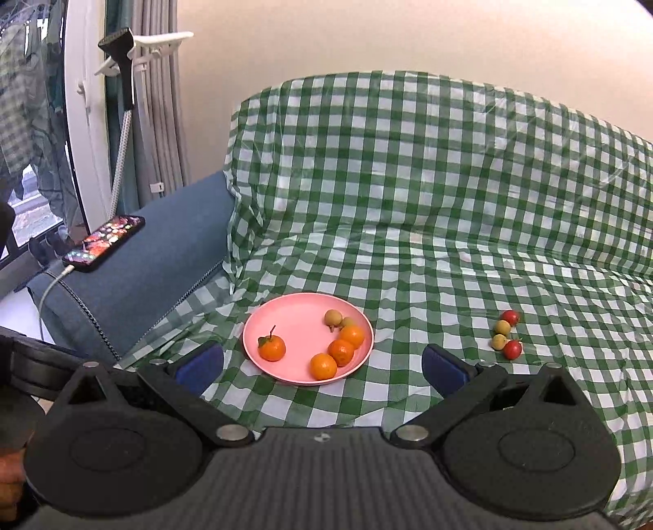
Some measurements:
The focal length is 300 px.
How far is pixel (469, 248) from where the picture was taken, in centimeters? 71.6
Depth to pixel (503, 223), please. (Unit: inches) 27.4
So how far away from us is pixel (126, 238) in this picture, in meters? 0.422
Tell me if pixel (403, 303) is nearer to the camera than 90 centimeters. yes
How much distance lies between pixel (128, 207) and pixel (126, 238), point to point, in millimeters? 579
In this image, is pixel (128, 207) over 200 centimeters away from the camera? no
